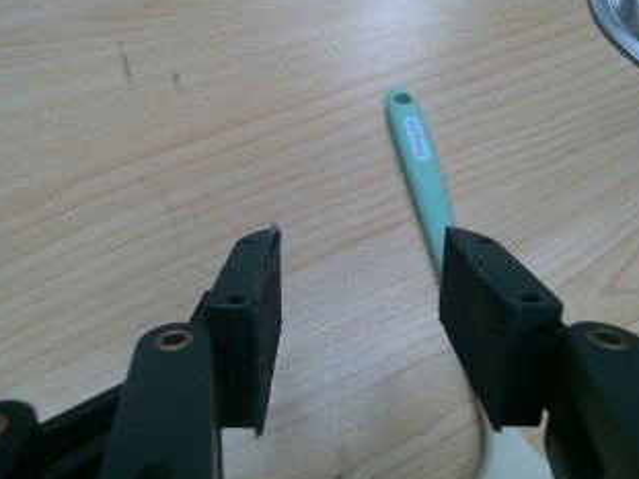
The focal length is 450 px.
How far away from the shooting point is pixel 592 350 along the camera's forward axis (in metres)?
0.06

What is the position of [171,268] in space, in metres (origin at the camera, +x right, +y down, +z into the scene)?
(-0.053, 0.010, 0.160)

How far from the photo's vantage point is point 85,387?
0.14m

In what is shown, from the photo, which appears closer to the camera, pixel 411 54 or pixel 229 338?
pixel 229 338

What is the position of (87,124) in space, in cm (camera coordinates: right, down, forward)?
(-10.2, -5.0, 19.2)

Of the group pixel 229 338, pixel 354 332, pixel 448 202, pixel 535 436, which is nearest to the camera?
pixel 229 338

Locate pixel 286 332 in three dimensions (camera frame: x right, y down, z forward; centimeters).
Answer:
(-1.1, 3.1, 14.9)

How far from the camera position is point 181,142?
0.618 ft

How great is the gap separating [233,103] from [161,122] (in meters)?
0.03

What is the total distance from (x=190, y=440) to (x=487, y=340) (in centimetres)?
5.2

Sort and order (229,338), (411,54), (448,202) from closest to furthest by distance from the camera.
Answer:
(229,338)
(448,202)
(411,54)

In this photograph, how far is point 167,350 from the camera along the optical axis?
2.65 inches

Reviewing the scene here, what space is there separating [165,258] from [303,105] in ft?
0.30

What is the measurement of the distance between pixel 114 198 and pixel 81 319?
0.163 ft

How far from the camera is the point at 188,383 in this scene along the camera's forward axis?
0.197 feet

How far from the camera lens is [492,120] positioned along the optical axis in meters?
0.20

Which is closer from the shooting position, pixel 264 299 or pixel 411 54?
pixel 264 299

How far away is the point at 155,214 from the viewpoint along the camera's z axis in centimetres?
17.1

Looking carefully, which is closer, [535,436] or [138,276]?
[535,436]

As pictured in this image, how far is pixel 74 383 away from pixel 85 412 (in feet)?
0.29

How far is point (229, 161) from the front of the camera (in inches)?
7.24

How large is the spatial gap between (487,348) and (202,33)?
8.31 inches

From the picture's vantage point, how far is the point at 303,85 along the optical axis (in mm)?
207
